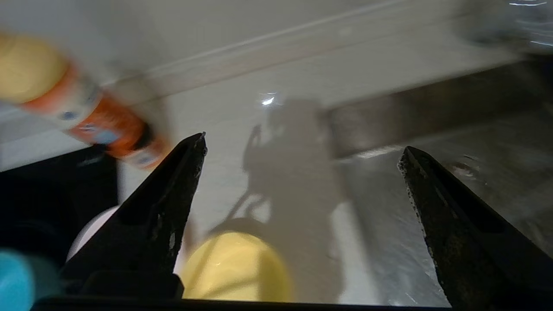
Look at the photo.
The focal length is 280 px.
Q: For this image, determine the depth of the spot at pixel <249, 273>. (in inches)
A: It's about 12.8 in away.
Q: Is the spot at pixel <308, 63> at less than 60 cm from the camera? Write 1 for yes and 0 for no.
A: 1
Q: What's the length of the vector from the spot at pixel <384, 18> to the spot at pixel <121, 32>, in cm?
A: Around 41.1 cm, point to point.
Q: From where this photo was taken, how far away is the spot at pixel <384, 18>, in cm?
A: It's 45.3 cm away.
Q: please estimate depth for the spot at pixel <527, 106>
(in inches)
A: 15.5 in or so.
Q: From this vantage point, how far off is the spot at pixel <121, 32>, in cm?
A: Roughly 41.3 cm from the viewpoint.
